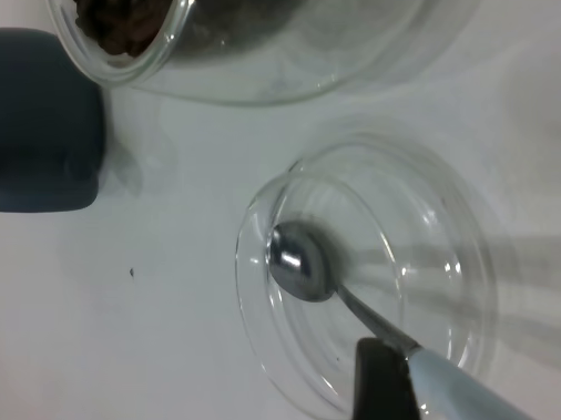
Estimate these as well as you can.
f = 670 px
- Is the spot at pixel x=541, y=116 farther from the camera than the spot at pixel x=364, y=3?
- no
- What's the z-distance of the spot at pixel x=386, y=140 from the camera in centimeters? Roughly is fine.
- about 20 cm
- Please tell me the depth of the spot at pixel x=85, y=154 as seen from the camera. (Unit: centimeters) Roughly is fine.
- about 33 cm
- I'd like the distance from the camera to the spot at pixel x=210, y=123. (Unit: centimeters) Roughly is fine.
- about 27 cm
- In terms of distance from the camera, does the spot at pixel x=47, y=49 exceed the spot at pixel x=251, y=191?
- yes
